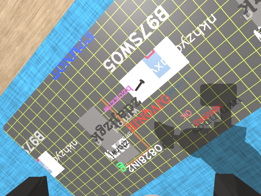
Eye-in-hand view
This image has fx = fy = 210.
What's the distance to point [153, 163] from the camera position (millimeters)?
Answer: 445 millimeters
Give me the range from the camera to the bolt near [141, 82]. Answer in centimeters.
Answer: 38.5 centimeters
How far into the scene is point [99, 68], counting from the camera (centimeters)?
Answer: 39.9 centimeters
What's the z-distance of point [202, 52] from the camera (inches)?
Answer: 14.3 inches
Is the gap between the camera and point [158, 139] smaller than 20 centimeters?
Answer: Nope
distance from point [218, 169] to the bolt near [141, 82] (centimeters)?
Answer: 23.9 centimeters
